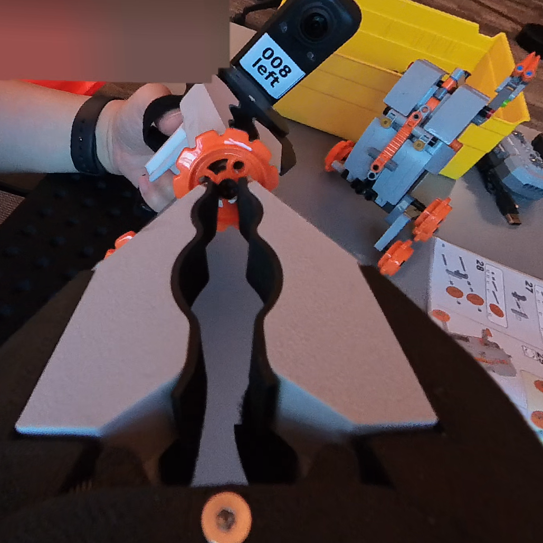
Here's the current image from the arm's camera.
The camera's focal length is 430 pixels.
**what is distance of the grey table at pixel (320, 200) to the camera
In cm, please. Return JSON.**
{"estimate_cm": 43.7}

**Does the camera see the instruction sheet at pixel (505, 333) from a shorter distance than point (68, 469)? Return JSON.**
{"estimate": false}

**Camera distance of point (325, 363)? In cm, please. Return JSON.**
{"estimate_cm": 7.8}

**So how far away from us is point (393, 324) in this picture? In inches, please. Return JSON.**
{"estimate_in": 3.4}

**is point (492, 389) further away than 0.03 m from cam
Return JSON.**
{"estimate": true}

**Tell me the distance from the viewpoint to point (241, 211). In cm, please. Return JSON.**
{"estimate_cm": 12.3}

